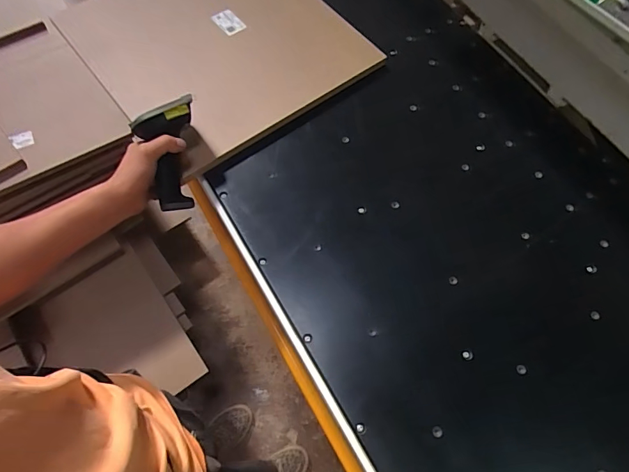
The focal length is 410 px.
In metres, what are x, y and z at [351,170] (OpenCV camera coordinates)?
(0.060, -0.106, 0.666)

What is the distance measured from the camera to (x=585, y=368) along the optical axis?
542mm

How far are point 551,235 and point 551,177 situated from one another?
104 millimetres

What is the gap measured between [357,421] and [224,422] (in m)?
0.983

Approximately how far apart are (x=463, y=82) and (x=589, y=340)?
1.502ft

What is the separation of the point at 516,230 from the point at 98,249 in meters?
1.185

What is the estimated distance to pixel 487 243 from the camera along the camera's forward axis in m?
0.607

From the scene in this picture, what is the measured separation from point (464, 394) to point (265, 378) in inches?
41.44

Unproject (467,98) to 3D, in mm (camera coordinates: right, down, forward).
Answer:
(266, -238, 717)

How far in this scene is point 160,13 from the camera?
0.818 m

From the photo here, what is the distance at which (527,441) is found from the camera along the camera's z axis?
1.637 ft

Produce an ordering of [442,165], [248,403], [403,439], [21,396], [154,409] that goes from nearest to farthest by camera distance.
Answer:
[21,396] → [403,439] → [154,409] → [442,165] → [248,403]

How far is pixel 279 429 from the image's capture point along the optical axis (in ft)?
4.554

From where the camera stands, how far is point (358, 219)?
629mm

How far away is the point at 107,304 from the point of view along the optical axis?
49.90 inches

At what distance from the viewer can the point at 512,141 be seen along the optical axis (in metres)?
0.676

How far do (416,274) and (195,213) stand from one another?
1306mm

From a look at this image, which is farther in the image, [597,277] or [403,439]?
[597,277]

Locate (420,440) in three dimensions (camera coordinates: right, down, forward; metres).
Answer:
(0.129, 0.247, 0.500)

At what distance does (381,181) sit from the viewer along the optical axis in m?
0.658

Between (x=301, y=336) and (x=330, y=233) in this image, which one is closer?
(x=301, y=336)

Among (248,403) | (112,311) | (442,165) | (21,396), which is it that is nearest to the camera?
(21,396)

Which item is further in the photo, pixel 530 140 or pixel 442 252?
pixel 530 140
